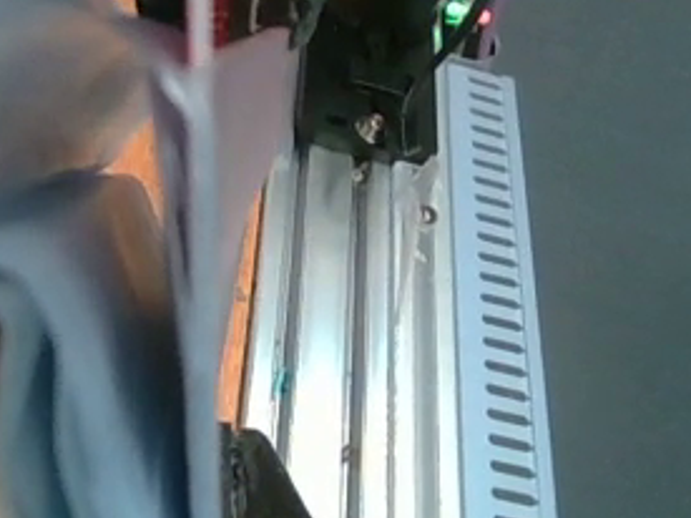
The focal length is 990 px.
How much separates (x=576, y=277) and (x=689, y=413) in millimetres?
73

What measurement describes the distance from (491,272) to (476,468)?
9.5cm

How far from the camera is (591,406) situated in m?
0.453

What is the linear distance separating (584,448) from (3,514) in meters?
0.396

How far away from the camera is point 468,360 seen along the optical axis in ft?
1.445

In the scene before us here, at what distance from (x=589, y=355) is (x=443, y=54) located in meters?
0.166

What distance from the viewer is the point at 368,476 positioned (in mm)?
397

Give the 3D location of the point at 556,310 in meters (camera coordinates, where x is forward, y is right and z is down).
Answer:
(0.473, 0.093, 0.022)

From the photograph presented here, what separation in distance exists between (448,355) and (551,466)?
0.058 metres

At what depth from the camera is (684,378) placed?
18.92 inches

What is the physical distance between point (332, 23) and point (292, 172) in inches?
3.41

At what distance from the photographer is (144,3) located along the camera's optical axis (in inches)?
2.89

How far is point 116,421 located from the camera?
7.5 centimetres

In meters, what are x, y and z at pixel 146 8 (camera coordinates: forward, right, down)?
(0.074, -0.015, -0.019)

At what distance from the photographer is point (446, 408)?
42.4cm

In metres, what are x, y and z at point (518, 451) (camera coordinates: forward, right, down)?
(0.427, 0.067, 0.076)

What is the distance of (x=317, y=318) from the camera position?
1.393 feet

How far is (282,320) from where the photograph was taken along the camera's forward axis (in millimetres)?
418
